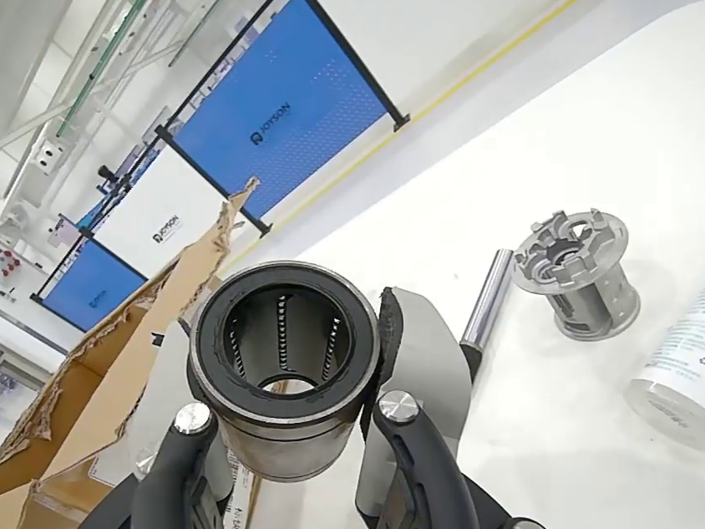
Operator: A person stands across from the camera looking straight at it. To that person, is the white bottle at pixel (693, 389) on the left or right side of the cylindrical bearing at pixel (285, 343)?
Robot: left
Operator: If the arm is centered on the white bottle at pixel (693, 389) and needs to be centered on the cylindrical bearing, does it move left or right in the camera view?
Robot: left
